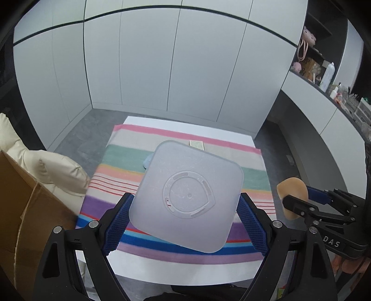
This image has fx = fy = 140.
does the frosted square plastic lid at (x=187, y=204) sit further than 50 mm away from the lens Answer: yes
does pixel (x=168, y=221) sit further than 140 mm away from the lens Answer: no
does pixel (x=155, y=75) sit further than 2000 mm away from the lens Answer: no
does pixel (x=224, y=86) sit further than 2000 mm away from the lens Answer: no
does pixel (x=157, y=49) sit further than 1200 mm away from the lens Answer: no
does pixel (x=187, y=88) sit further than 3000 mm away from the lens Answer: no
